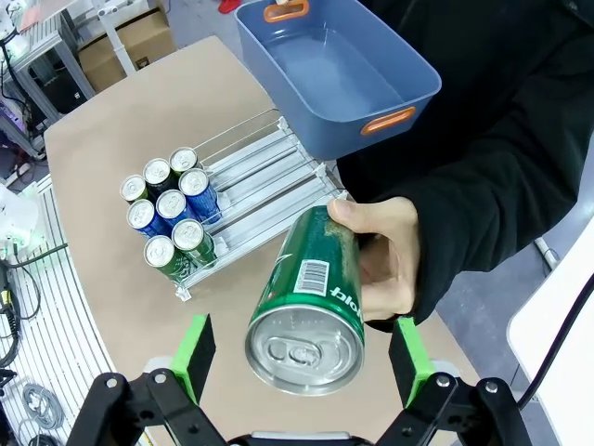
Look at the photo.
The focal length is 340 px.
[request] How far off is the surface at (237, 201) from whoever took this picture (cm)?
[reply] 67.1cm
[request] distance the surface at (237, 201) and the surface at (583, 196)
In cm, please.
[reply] 235.5cm
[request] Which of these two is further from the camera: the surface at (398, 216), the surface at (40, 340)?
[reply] the surface at (40, 340)
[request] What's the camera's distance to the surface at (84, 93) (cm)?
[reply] 154.3cm
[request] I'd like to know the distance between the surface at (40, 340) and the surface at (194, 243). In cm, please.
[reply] 63.6cm
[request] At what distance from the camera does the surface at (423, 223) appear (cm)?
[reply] 26.9cm
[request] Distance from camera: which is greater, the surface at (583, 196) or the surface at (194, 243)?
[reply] the surface at (583, 196)
